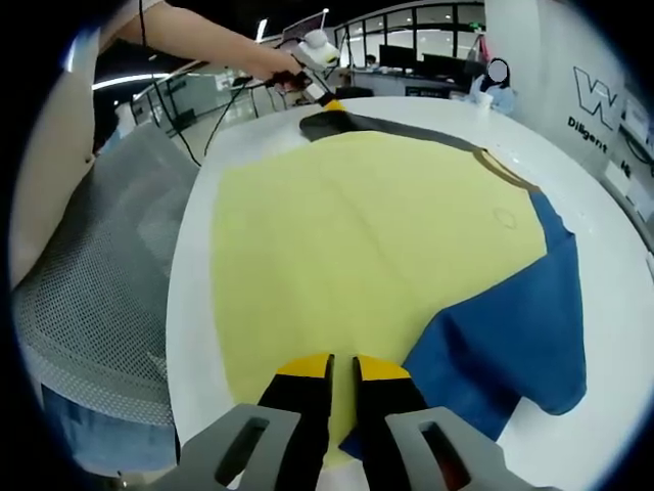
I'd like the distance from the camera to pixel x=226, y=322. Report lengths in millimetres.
About 142 millimetres.

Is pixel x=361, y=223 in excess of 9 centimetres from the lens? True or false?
True.

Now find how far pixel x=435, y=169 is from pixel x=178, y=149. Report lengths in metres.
About 0.457 metres.

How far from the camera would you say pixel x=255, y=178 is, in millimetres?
About 270 millimetres.

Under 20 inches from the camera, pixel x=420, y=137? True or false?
True.

